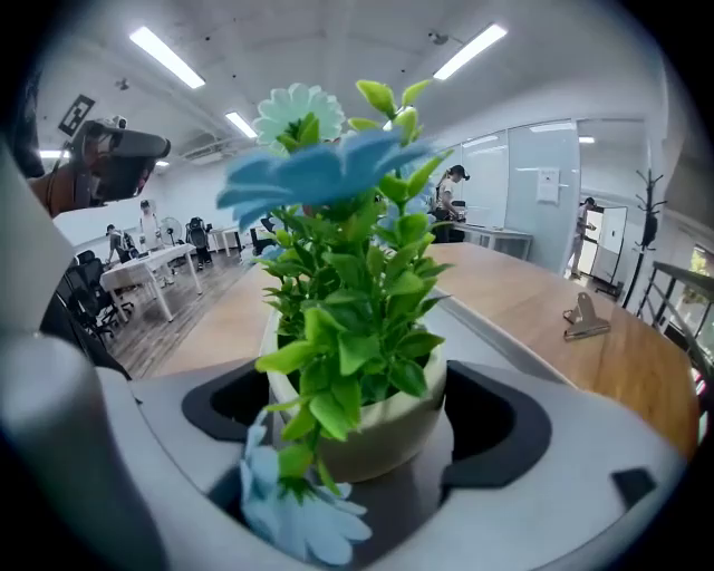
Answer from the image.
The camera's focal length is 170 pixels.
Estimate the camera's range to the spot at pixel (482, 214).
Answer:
Maybe 189.2 cm.
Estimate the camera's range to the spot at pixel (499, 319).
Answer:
Maybe 22.6 cm.
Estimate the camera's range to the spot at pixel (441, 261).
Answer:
Maybe 52.2 cm.
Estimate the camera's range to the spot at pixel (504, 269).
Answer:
Maybe 43.7 cm.
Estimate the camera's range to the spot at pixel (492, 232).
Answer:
Maybe 164.1 cm.
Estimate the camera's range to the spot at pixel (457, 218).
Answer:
Maybe 223.2 cm.
